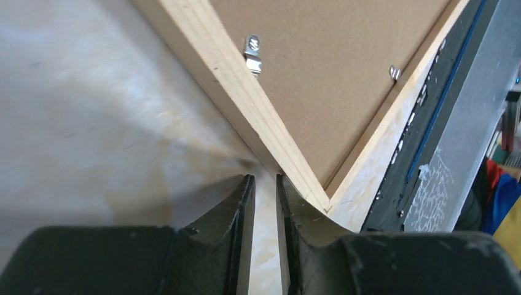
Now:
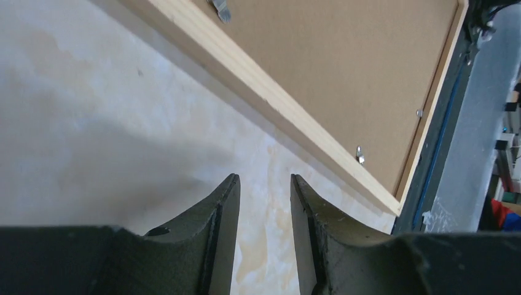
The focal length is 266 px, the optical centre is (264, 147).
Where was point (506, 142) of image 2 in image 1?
[519, 94]
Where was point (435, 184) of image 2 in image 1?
[438, 131]
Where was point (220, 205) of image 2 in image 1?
on the gripper
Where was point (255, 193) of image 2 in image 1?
[127, 103]
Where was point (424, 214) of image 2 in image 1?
[421, 168]
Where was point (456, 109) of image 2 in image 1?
[476, 38]
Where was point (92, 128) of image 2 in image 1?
out of view
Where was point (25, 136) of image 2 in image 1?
out of view
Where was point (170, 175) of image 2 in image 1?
out of view
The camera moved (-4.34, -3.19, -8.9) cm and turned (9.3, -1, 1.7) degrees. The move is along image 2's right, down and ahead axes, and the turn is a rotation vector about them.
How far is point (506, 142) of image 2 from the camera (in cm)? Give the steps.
Match in image 1: (519, 94)
Lens distortion: small
Corrected for the turn = (519, 94) rotated by (-9.3, 1, -1.7) degrees = (521, 130)
Shift in x = 521 - 506 = 15 px
Pixels from centre = 521 - 264 = 257 px
Depth = (focal length * move right - pixels from centre * move ahead) / shift = (266 * (-4.34) - 257 * (-8.9)) / 15 = (-1154.44 - (-2287.3)) / 15 = 1132.86 / 15 = 75.5 cm
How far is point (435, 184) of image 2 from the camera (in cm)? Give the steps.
Match in image 1: (438, 131)
Lens distortion: small
Corrected for the turn = (438, 131) rotated by (-9.3, 1, -1.7) degrees = (445, 169)
Shift in y = 169 - 184 = -15 px
Pixels from centre = 169 - 147 = 22 px
Depth = (focal length * move down - pixels from centre * move ahead) / shift = (266 * (-3.19) - 22 * (-8.9)) / (-15) = (-848.54 - (-195.8)) / (-15) = -652.74 / (-15) = 43.5 cm
